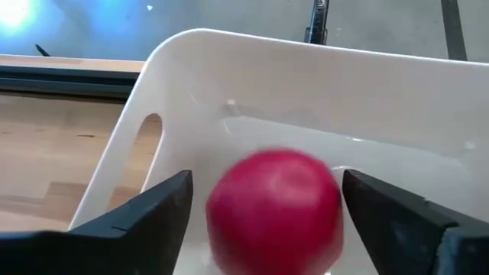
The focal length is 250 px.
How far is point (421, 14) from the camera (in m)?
1.24
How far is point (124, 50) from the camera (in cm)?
135.4
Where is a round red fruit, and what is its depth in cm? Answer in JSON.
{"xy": [276, 210], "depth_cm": 9.5}
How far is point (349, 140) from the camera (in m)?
0.15
